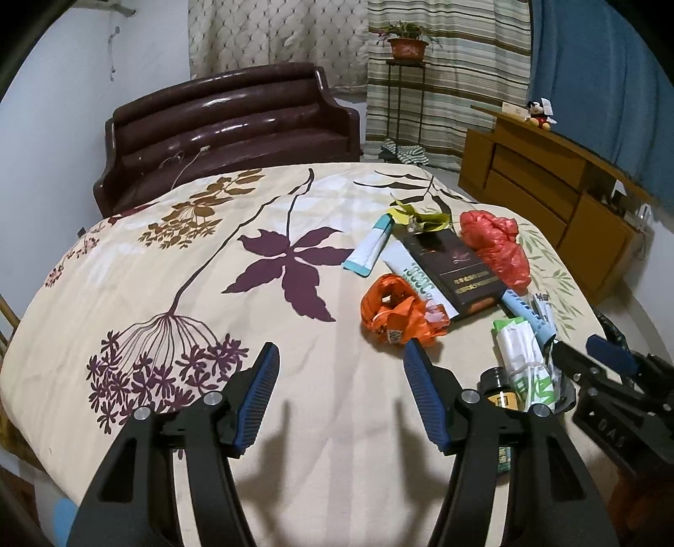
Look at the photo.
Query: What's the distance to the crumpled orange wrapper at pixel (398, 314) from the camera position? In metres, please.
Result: 0.150
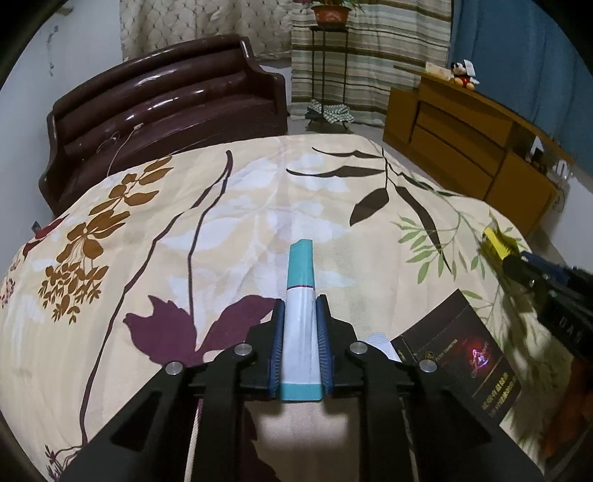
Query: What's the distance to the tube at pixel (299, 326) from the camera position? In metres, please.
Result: 0.106
